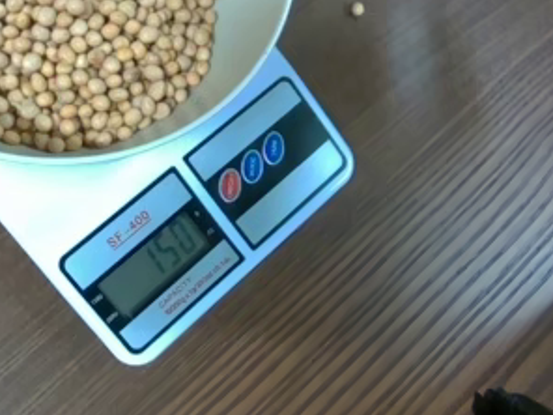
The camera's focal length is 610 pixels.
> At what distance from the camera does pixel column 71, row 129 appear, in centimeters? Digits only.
22.2
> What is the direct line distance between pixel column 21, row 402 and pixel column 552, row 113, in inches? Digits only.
13.0
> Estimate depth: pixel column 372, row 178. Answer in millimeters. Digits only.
331
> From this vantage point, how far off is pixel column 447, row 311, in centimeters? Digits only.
33.7
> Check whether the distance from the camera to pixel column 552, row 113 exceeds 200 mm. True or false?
true
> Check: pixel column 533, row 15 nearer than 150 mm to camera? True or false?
false
